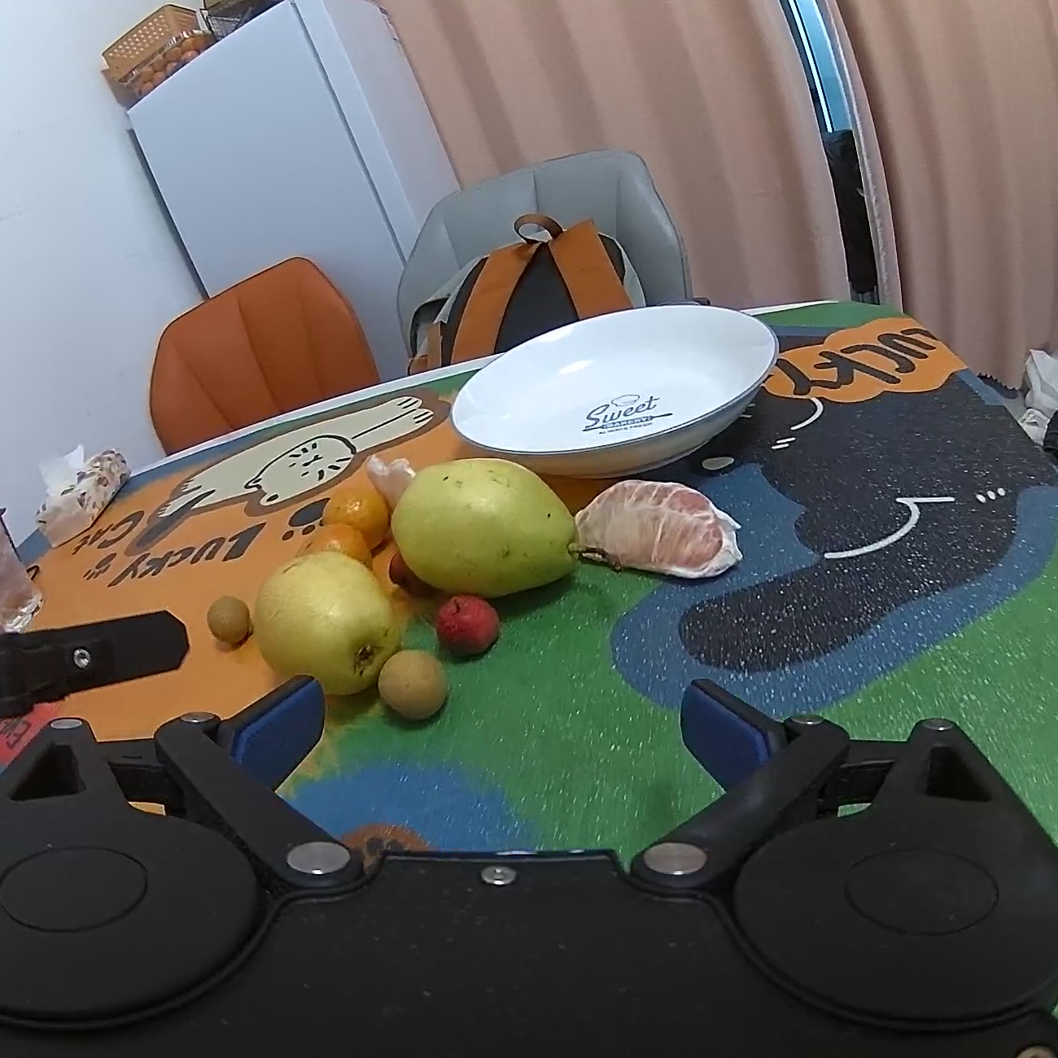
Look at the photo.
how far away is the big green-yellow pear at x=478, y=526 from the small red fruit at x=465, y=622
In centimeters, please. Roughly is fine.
Around 4 cm

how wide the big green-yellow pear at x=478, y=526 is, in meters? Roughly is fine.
Around 0.08 m

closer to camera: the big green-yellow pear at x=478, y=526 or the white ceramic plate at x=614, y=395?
The big green-yellow pear

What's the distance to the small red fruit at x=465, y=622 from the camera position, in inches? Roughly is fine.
Around 10 in

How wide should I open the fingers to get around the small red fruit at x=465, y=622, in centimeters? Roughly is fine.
Around 3 cm

